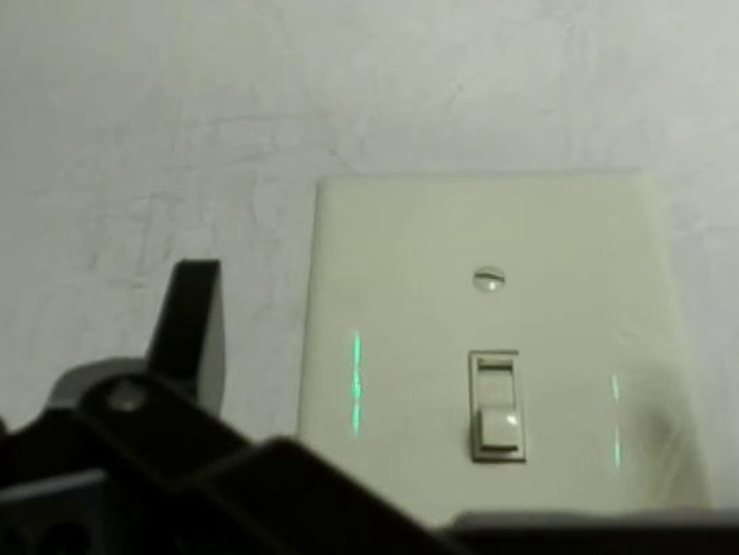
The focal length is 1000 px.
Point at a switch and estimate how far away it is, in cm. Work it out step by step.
Pixel: (500, 313)
Endpoints: (303, 355), (679, 337)
Apparent span = sqrt((679 - 303)^2 + (355 - 337)^2) = 376 px
Real span: about 7.8 cm
Depth = focal length * real span / apparent span = 1000 * 7.8 / 376 = 20.7 cm
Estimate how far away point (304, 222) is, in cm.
23.9
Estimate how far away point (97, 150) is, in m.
0.263
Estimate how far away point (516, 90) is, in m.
0.255
